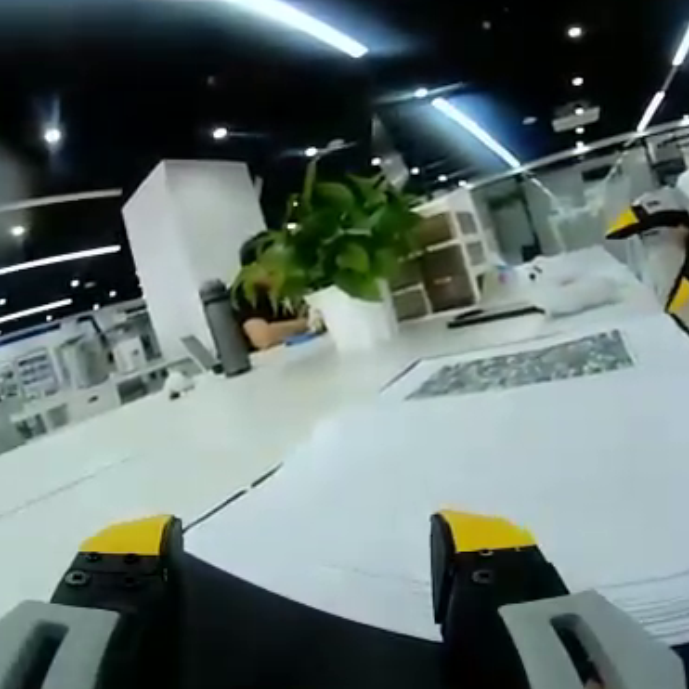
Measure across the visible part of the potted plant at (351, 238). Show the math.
Actual size ≈ 29.0 cm
Endpoints: (313, 309), (384, 178)
Size in pixels = √((384 - 313)² + (309 - 178)²) = 149 px
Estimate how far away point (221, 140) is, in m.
3.809
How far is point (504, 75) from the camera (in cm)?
353.0
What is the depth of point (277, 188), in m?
4.578
